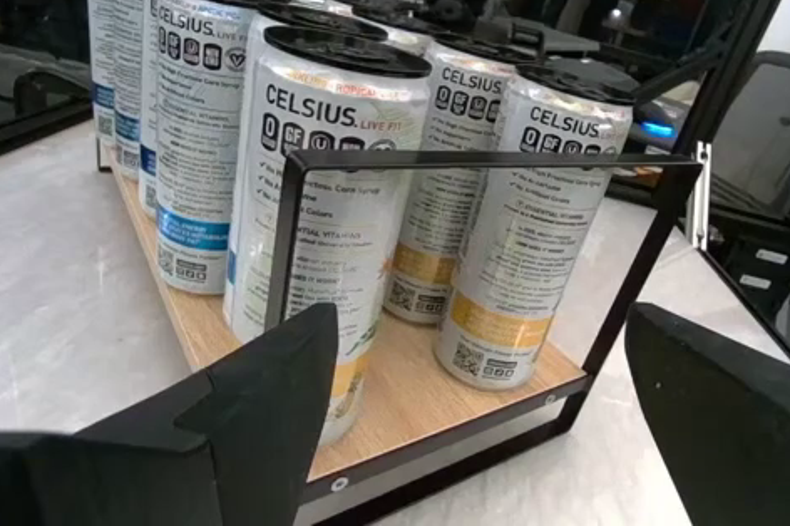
(1) How distant is the black frame rail at (310,159) from the gripper fingertips? No need to be exact. Don't use digits.
Solution: seven centimetres
(2) Is the can at (566,114) less than 8.7 centimetres away from the gripper tips or not?
Solution: no
